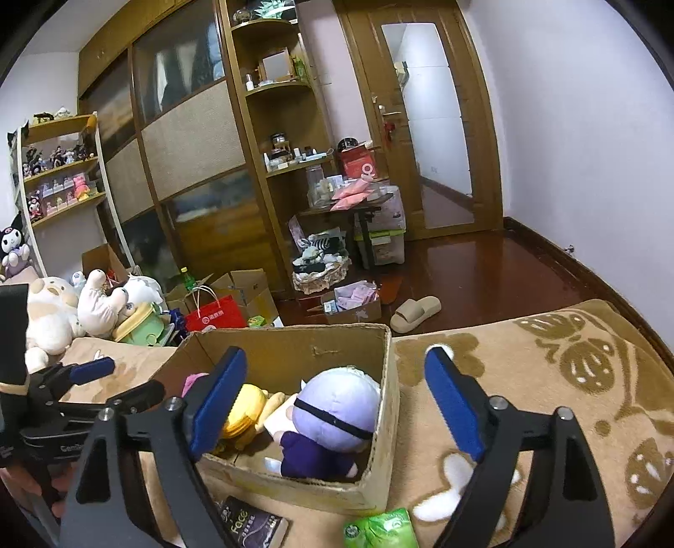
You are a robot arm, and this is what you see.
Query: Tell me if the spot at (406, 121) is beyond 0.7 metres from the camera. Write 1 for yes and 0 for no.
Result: 1
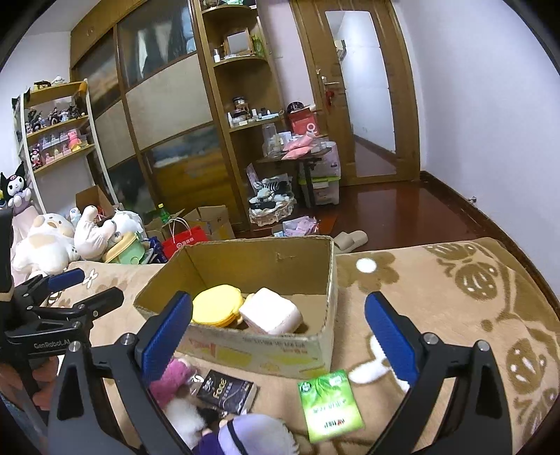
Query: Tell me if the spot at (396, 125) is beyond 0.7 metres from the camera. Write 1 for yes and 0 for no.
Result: 1
